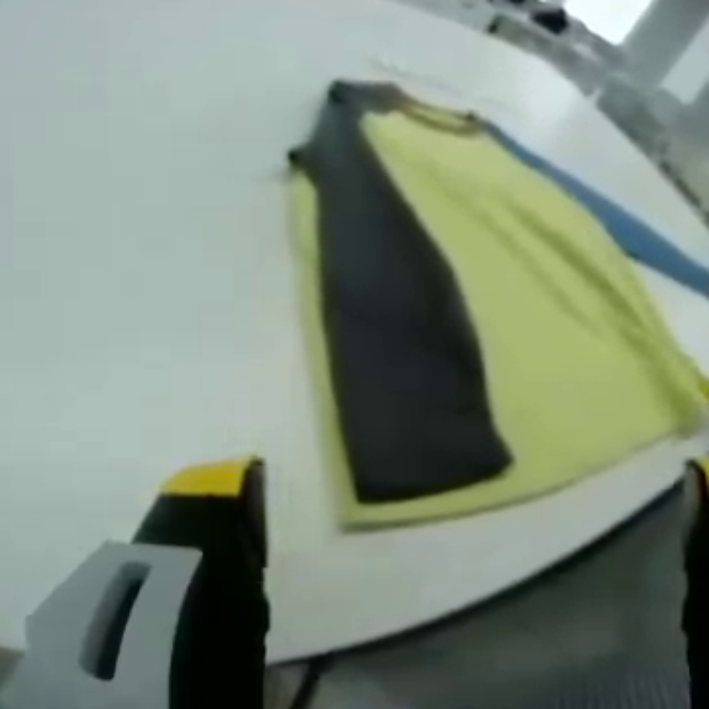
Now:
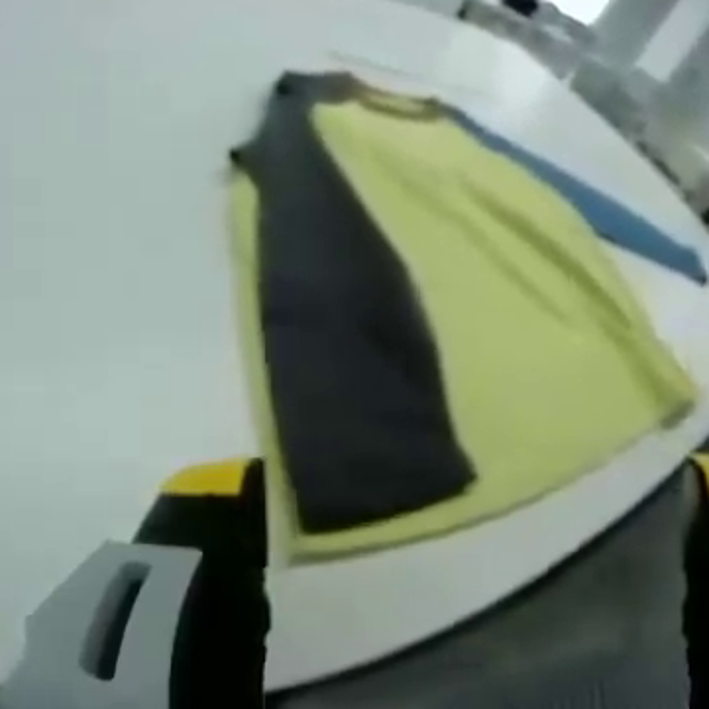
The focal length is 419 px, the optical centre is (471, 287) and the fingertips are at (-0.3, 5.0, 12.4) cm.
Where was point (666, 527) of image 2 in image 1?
[670, 527]
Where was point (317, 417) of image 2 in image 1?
[373, 401]
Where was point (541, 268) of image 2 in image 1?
[573, 281]
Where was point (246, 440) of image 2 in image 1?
[302, 421]
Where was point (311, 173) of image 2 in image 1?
[363, 178]
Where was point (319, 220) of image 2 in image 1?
[373, 222]
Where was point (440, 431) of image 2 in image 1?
[481, 421]
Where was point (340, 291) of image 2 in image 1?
[393, 290]
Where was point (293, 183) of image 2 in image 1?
[348, 186]
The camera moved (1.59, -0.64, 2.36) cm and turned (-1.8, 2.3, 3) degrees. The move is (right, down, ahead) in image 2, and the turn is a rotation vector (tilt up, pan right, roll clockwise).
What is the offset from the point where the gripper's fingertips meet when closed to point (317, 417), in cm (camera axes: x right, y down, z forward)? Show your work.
In image 1: (373, 401)
Lens distortion: too large to triangulate
Depth by eye ~ 17.2 cm
Right of the camera ~ -6.9 cm
Down from the camera ~ 5.8 cm
From the fingertips = (right, down, depth) - fingertips = (-6.9, 5.8, 17.2) - (-0.3, 5.0, 12.4) = (-6.6, 0.8, 4.8) cm
Between the fingers? no
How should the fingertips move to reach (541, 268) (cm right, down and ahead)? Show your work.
In image 1: (573, 281)
Lens distortion: too large to triangulate
Depth by eye ~ 35.1 cm
Right of the camera = (x - centre x) * depth / focal length = (541 - 471) * 35.1 / 419 = 5.9 cm
Down from the camera = (y - centre y) * depth / focal length = (268 - 287) * 35.1 / 419 = -1.6 cm
From the fingertips = (right, down, depth) - fingertips = (5.9, -1.6, 35.1) - (-0.3, 5.0, 12.4) = (6.2, -6.6, 22.7) cm
Between the fingers? no
